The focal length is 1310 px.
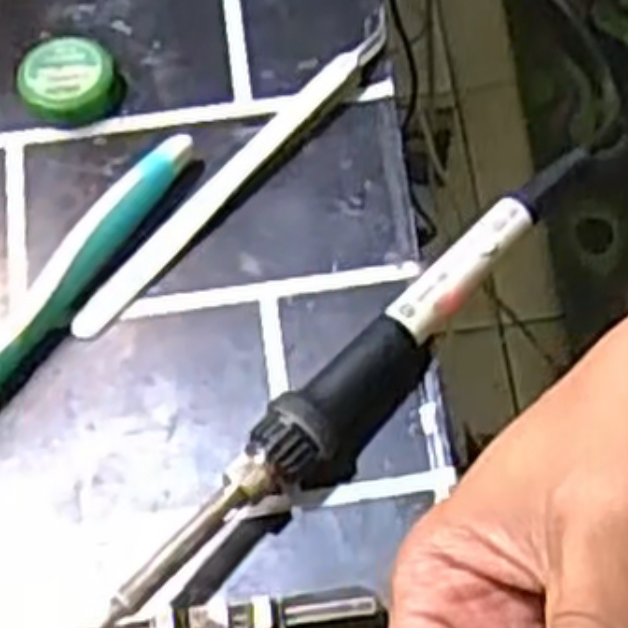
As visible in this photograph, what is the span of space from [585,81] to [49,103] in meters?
1.084

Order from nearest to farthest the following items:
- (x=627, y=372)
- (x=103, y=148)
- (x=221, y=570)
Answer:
(x=627, y=372) → (x=221, y=570) → (x=103, y=148)

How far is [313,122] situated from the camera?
0.431 meters

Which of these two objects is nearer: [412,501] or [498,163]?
[412,501]

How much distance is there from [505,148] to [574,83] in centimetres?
10.9

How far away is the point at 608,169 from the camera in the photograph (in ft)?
4.416

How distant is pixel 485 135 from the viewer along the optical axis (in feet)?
4.621

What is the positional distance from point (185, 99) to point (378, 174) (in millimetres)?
69

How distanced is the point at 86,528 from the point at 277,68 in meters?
0.171

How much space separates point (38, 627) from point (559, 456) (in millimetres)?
168

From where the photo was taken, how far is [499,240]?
393 mm

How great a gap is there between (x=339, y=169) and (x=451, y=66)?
978 millimetres

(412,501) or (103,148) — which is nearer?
(412,501)

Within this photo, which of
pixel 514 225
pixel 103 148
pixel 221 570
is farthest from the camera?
pixel 103 148

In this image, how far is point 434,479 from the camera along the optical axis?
0.367m

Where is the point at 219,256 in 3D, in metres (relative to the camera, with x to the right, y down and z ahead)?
(-0.029, -0.017, 0.412)

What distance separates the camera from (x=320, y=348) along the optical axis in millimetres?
394

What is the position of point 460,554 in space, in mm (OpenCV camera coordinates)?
(29, 48, 260)

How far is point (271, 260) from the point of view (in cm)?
41.0

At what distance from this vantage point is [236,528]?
364 millimetres

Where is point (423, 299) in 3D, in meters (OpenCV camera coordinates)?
(0.032, -0.004, 0.381)

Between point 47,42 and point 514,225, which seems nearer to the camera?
point 514,225

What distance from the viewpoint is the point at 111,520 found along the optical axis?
37.0cm
